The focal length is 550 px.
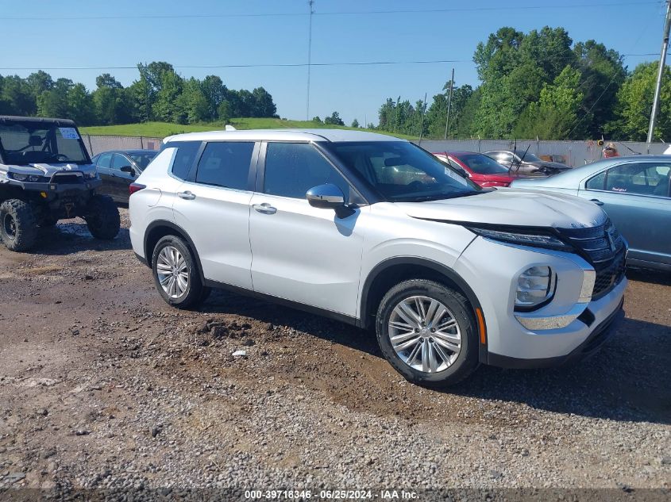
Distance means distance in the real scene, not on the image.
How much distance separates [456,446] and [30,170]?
8.61 meters

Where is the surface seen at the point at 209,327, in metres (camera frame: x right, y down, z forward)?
(-1.19, 0.72, 5.21)

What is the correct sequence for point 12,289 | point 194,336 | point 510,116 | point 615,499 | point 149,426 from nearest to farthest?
1. point 615,499
2. point 149,426
3. point 194,336
4. point 12,289
5. point 510,116

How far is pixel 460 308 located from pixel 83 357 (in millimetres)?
3129

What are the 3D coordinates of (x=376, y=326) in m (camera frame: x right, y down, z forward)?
(0.31, 0.57, 4.16)

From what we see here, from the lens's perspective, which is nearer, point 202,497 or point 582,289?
point 202,497

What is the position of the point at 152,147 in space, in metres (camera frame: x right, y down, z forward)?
(-10.76, -6.08, 32.50)

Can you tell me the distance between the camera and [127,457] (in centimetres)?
316

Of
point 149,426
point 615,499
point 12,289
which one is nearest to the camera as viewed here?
point 615,499

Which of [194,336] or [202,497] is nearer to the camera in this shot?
[202,497]

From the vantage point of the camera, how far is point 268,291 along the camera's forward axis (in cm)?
488

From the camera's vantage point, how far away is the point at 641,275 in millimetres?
7391

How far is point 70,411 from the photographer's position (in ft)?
12.1

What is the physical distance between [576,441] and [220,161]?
12.7 feet

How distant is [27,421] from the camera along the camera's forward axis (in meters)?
3.56

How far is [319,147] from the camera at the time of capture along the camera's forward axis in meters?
4.58

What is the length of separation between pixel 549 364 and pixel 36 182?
856cm

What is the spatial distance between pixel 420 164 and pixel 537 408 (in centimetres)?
226

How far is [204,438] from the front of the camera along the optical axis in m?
3.35

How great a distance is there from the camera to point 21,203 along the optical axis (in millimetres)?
8938

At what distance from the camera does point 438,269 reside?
12.3 feet

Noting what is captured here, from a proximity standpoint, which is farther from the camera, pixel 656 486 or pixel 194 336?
pixel 194 336

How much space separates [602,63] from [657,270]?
272 ft
